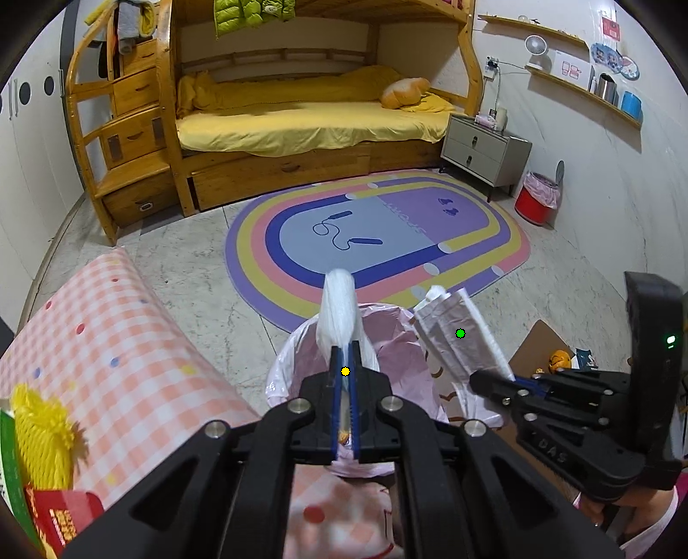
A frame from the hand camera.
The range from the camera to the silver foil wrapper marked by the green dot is 177 mm.
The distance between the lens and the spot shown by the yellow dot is 111 mm.
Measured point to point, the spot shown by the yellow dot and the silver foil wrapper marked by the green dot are 107 mm apart.
